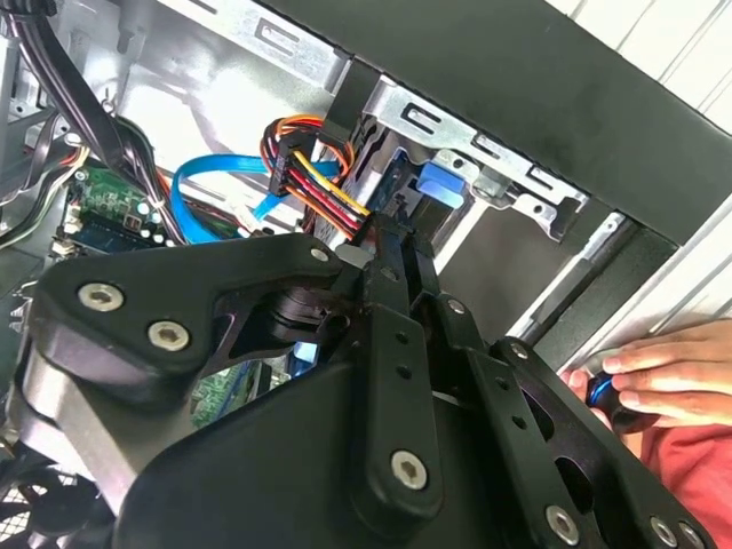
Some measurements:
- Can you tell if the point at (288, 200) is more than 20 centimetres away from the camera? Return JSON.
- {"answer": true}
- Can you tell if the disk at pixel (440, 183) is more than 8 centimetres away from the camera? Return JSON.
- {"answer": true}
- Can you tell if the point at (352, 252) is more than 8.4 centimetres away from the camera? Return JSON.
- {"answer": true}
- Can you tell if the point at (364, 293) is more than 8 centimetres away from the camera? Return JSON.
- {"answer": true}
- Can you tell if the point at (216, 448) is more than 10 centimetres away from the camera? Return JSON.
- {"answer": false}
